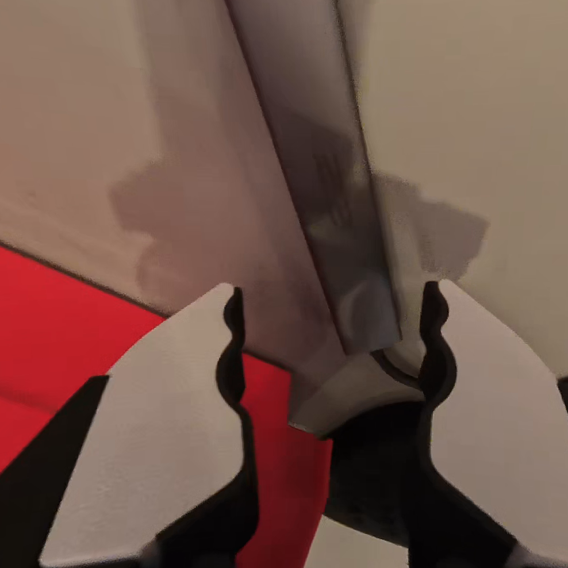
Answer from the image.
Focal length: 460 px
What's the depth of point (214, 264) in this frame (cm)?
Maybe 16 cm.
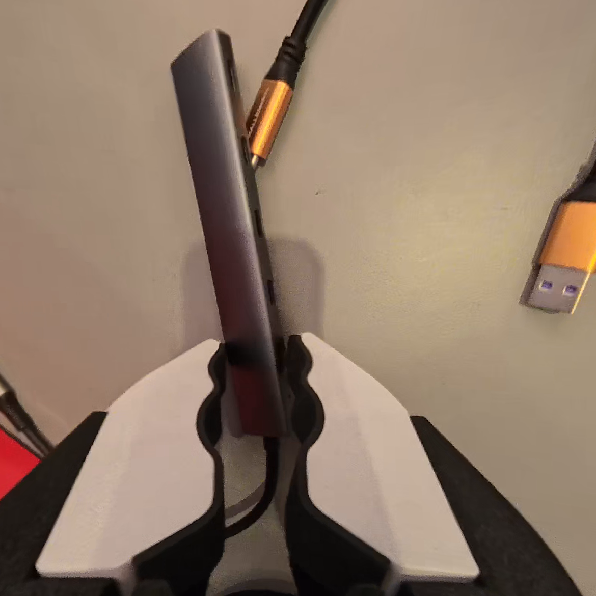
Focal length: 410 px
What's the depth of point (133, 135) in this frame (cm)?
Maybe 15 cm.
